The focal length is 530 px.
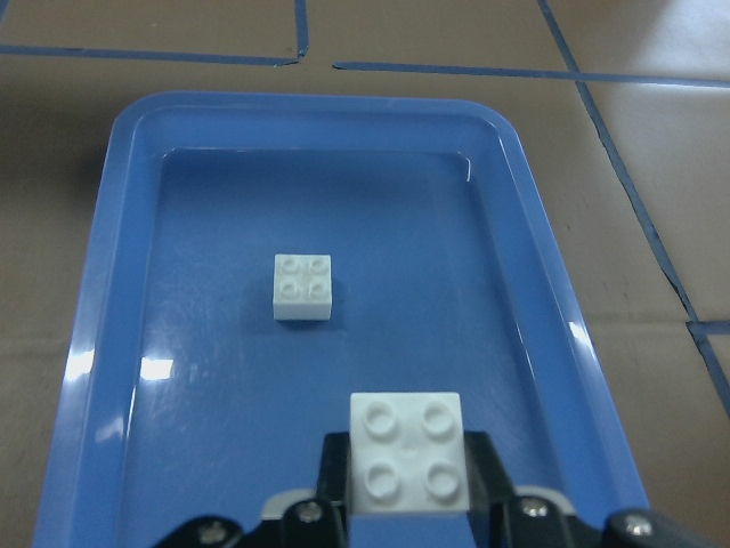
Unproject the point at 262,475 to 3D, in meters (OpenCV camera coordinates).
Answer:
(-0.053, 0.100, 0.257)

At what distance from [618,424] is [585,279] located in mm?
114

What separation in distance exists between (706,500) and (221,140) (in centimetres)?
36.2

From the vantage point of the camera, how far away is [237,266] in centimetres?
31.8

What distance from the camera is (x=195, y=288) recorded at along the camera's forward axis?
307mm

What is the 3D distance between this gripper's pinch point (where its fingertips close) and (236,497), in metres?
0.13

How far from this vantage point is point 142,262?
0.31m

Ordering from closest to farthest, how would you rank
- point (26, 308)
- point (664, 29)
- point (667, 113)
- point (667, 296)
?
point (26, 308) → point (667, 296) → point (667, 113) → point (664, 29)

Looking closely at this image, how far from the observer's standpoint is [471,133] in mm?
382

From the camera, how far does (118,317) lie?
0.27m

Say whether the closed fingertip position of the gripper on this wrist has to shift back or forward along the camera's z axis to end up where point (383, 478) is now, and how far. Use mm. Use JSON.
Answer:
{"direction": "back", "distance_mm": 21}

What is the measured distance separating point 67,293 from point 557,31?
473 mm

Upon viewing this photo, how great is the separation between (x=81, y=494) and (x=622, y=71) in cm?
51.9

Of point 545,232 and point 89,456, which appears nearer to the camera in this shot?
point 89,456

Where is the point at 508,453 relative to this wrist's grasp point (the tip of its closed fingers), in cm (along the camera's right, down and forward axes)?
(6.1, 3.7, 11.8)

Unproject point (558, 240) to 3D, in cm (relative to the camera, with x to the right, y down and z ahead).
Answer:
(12.9, -2.1, 36.4)

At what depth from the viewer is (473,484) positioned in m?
0.13

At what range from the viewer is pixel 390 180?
14.61 inches

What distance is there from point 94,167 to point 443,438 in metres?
0.31

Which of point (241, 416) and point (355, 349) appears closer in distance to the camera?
point (241, 416)

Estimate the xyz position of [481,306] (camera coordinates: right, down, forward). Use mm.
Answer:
(68, 22, 325)

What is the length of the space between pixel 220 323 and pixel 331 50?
10.47 inches

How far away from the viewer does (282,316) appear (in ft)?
0.98

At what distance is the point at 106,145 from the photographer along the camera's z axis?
0.36 metres

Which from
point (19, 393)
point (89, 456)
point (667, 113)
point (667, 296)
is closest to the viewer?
point (89, 456)

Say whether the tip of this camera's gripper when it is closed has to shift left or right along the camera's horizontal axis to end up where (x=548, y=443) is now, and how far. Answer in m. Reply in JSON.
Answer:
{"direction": "right", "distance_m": 0.084}
